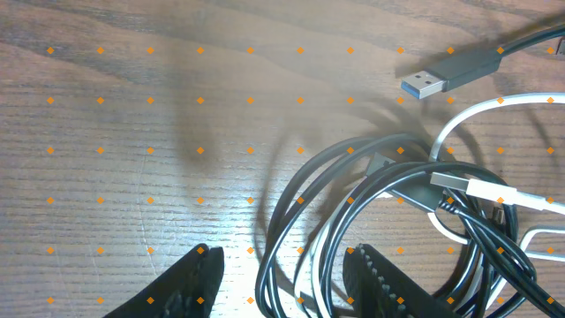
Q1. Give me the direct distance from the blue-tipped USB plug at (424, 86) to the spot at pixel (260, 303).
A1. Straight line: 11.6cm.

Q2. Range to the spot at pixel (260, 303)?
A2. Estimated at 12.6cm.

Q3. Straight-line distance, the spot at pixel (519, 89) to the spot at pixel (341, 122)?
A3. My estimate is 8.9cm.

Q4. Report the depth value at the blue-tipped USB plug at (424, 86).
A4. The camera is 11.7cm from the blue-tipped USB plug at (424, 86).

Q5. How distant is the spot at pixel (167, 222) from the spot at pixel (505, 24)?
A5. That's roughly 17.5cm.

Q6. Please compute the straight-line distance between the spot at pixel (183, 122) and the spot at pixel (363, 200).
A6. 8.1cm or so.

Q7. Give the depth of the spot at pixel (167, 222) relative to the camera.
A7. It's roughly 12.8cm from the lens.

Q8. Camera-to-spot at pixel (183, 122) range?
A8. Around 11.9cm.

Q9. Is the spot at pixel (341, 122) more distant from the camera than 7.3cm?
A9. yes

